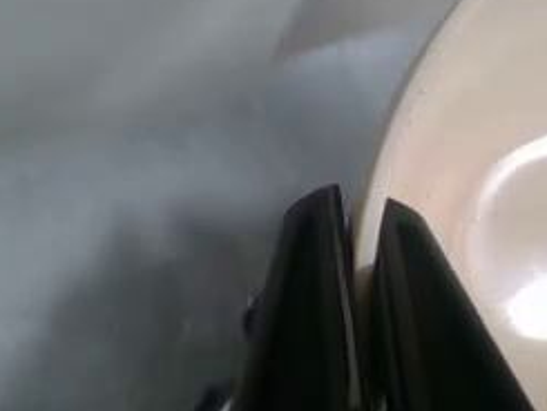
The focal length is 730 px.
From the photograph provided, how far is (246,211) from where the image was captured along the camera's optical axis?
2.324ft

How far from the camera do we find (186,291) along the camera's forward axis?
0.693 m

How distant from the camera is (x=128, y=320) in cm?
68.2

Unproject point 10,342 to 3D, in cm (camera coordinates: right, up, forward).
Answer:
(-23.9, -12.5, 66.2)

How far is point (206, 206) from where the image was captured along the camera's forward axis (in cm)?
70.2

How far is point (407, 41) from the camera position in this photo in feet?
2.458

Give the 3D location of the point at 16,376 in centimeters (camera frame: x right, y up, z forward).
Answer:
(-23.4, -15.6, 66.0)

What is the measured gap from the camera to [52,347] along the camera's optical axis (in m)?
0.668

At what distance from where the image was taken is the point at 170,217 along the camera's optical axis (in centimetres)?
69.6

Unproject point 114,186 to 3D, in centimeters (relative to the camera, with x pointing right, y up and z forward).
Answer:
(-14.8, 1.7, 68.9)

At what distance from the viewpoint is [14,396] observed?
659mm

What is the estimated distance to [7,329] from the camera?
66.3cm
